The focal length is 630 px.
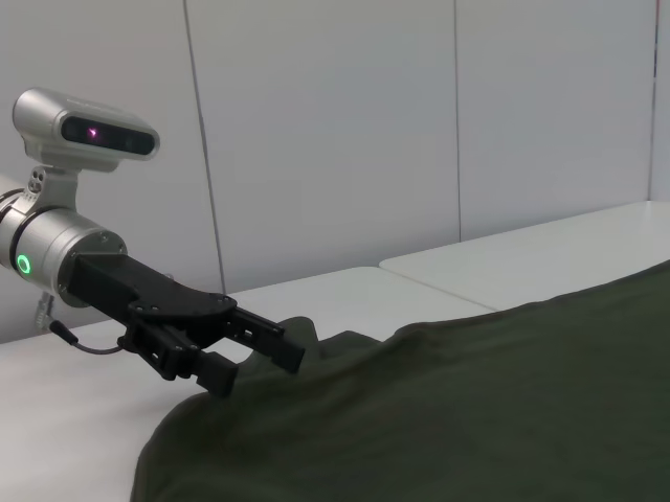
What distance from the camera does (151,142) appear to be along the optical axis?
51.0 centimetres

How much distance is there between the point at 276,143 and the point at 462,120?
301 mm

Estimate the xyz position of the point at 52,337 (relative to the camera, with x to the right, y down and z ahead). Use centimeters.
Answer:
(-32.8, 9.7, 72.8)

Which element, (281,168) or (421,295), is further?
(281,168)

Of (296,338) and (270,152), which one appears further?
(270,152)

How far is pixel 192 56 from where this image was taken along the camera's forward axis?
0.818 m

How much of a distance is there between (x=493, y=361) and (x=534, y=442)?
0.437 ft

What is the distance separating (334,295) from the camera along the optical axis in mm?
796

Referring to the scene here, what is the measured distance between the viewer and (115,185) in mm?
817

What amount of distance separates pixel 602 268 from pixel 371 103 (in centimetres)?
39.1

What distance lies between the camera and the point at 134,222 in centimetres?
83.6

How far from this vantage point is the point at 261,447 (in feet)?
1.481

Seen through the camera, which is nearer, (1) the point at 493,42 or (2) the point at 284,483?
(2) the point at 284,483

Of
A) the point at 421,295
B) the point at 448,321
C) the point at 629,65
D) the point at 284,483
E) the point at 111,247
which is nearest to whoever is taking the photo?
the point at 284,483

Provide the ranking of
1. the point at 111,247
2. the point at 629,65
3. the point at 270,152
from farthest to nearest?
the point at 629,65, the point at 270,152, the point at 111,247

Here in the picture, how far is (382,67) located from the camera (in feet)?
3.013

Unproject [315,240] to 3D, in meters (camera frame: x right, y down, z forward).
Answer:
(-0.039, -0.019, 0.942)

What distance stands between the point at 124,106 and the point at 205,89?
0.344ft

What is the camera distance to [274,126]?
87.9 centimetres

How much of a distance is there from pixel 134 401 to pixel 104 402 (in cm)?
2.7

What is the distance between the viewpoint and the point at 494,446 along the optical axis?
430mm

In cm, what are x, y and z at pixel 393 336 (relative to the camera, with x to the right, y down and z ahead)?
(4.9, 8.0, 60.5)

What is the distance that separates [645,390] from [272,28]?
629 mm
